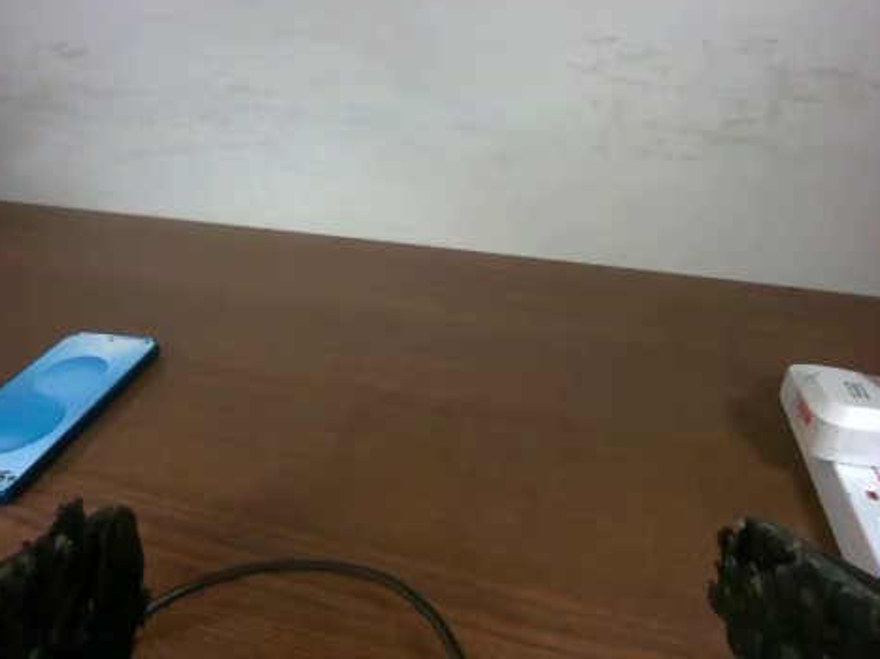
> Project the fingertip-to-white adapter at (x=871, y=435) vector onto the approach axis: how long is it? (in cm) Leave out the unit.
19.4
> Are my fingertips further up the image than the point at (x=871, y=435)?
no
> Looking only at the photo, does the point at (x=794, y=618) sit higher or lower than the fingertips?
lower
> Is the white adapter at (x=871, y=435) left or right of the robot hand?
right
